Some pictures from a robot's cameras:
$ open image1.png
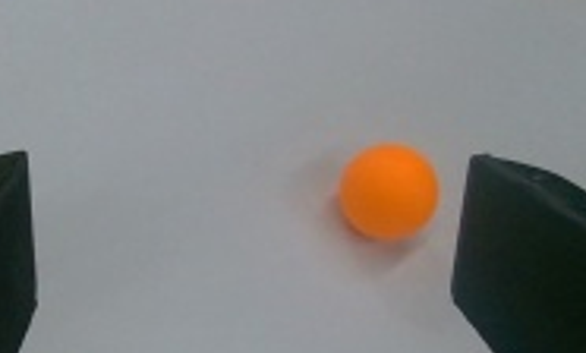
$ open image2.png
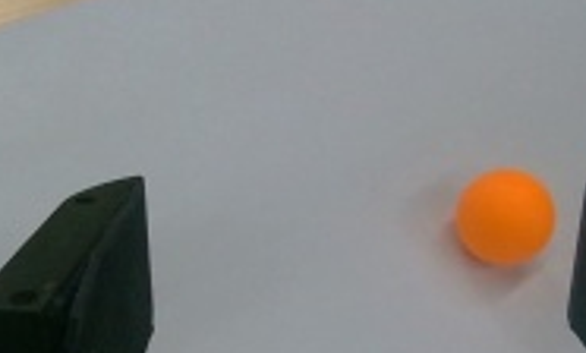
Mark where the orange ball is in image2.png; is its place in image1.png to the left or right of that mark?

Left

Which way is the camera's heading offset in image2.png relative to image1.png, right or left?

Left

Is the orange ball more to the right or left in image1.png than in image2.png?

Left

